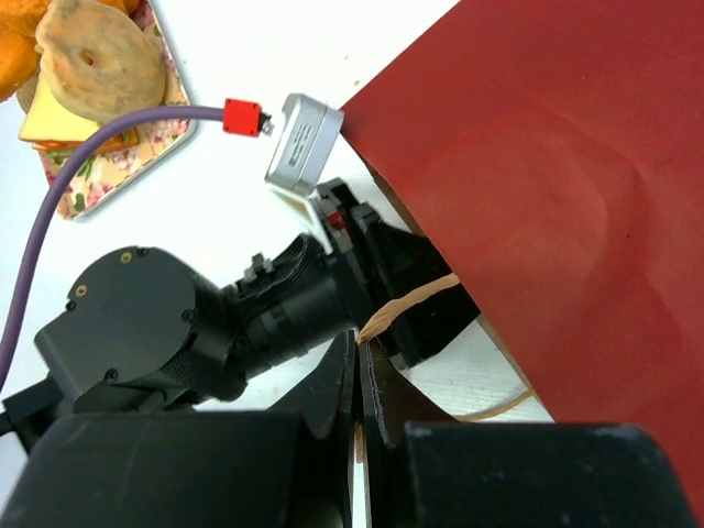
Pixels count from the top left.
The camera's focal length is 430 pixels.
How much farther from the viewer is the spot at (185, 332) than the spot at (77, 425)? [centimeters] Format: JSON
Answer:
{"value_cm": 13.3}
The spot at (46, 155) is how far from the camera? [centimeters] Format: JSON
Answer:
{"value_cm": 50.0}
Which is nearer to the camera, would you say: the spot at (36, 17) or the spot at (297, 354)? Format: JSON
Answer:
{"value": "spot at (297, 354)"}
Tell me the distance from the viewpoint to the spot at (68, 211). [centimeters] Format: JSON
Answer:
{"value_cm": 49.0}
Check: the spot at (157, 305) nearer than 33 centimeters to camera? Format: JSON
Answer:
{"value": true}
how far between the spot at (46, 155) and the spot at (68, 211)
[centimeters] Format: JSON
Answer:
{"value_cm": 7.5}
